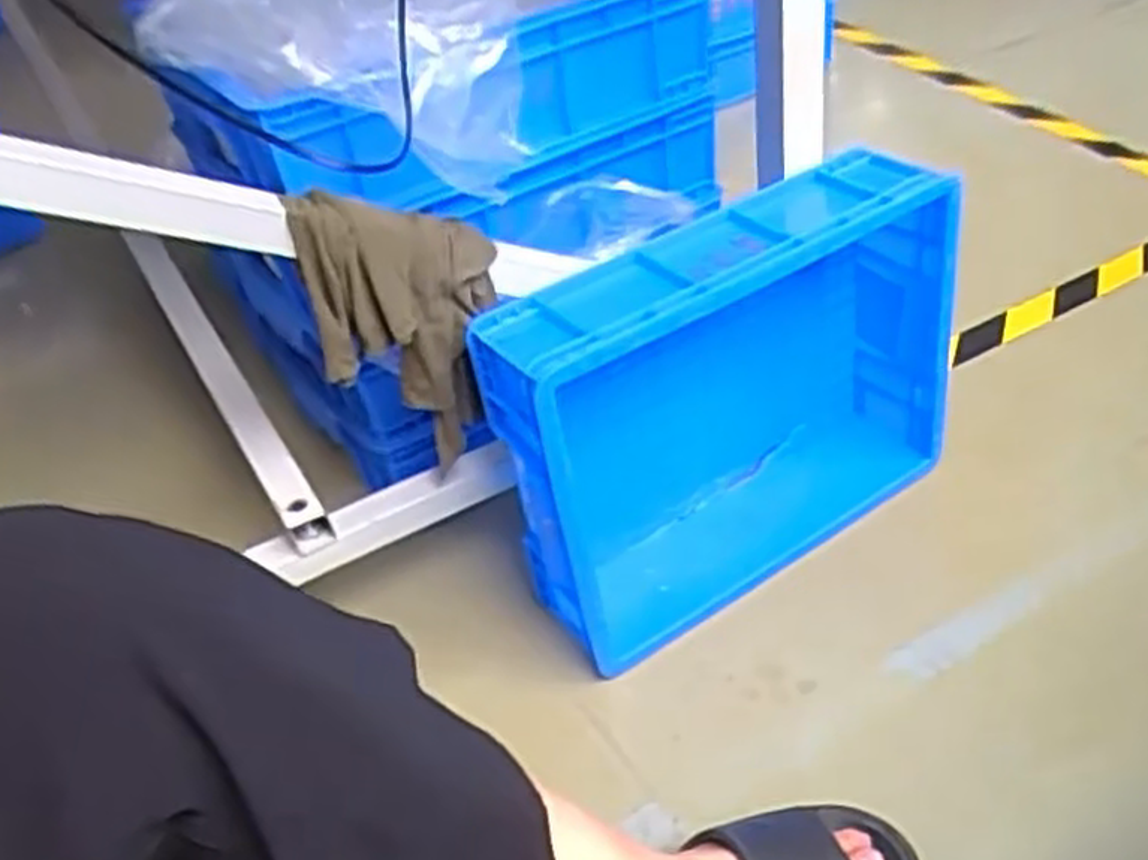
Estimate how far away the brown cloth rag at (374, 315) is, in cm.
79.3
